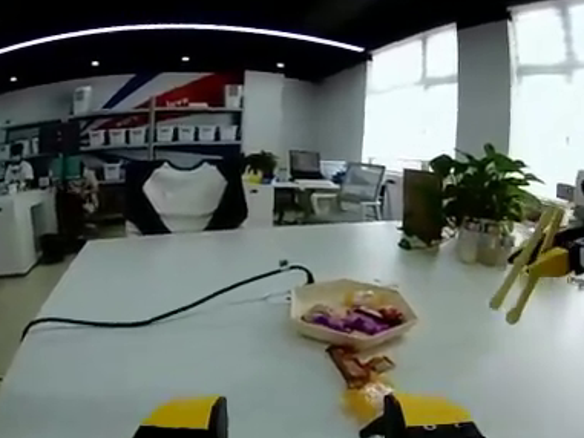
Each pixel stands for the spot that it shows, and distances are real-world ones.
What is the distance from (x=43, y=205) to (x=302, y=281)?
3.68 m

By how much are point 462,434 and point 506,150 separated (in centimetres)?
283.4

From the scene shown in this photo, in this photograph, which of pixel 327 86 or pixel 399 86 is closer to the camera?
pixel 399 86

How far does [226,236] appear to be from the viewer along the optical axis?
1.04 metres

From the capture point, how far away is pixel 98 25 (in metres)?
2.67

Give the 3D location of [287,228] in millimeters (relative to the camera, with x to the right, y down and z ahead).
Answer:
(-17, 37, 1198)

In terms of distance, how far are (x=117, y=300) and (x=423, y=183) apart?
103.5 centimetres

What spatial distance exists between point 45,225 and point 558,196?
4.63m

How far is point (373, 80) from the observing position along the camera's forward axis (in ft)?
13.23

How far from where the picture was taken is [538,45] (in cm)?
176.9

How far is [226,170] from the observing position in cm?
124.7

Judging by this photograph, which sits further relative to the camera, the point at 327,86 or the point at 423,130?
the point at 327,86

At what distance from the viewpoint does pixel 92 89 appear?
13.902ft

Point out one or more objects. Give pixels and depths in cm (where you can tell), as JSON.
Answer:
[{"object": "white table", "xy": [100, 395], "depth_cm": 28.5}, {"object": "black cable", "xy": [161, 316]}]

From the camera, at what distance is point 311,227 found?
1239 mm

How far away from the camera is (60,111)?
399.6 cm

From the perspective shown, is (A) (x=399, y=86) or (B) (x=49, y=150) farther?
(A) (x=399, y=86)

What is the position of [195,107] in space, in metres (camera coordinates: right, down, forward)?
(-1.496, -1.744, 4.644)
